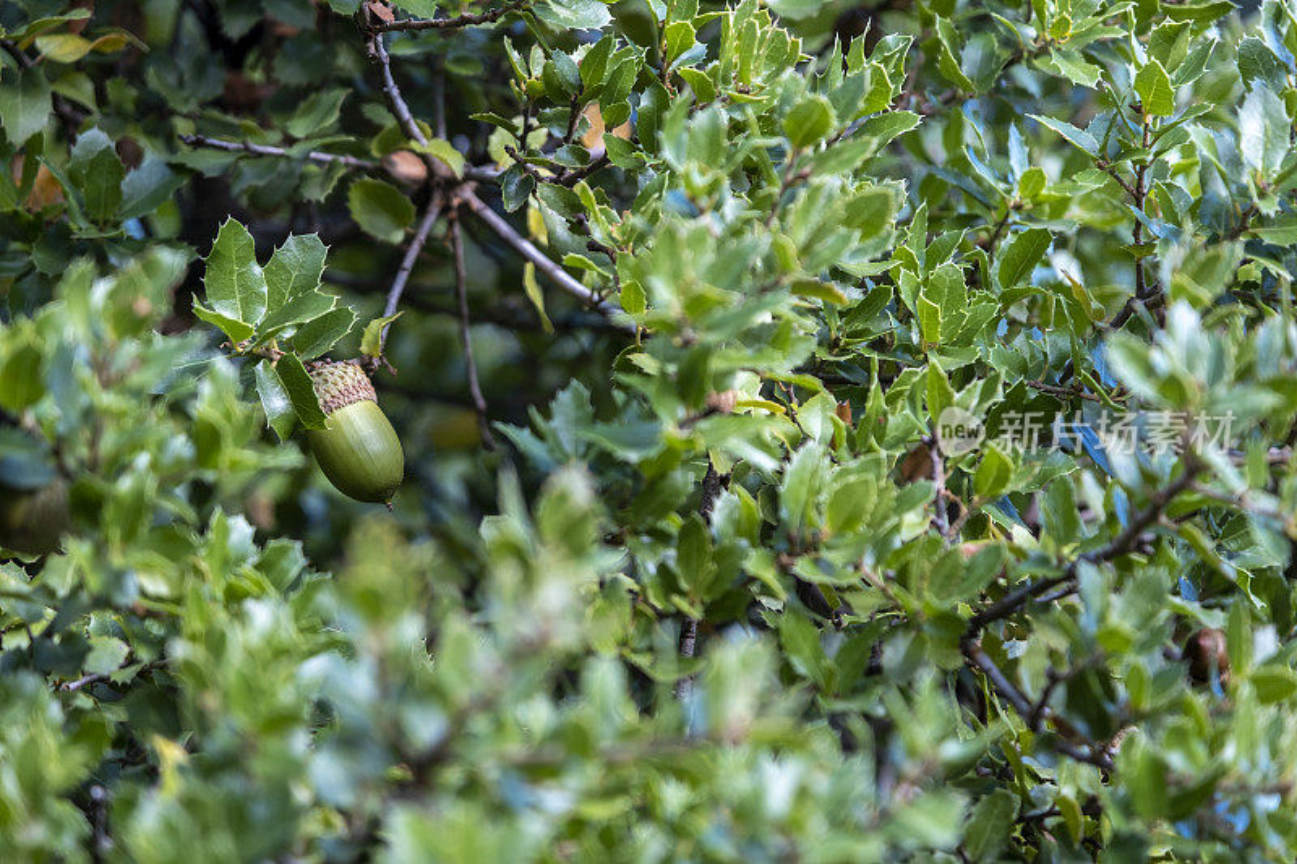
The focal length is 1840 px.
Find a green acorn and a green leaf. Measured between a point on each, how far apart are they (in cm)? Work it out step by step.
Green acorn: at (355, 435), depth ≈ 38.7 cm
Green leaf: at (235, 276), depth ≈ 33.2 cm
Gap across the image ≈ 3.2 cm
Depth gap = 38.7 − 33.2 = 5.5 cm
Distance = √(gap across the image² + depth gap²) = √(3.2² + 5.5²) = 6.4 cm
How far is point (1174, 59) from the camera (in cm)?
35.7
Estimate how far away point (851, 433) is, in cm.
31.7
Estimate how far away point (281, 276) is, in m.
0.338
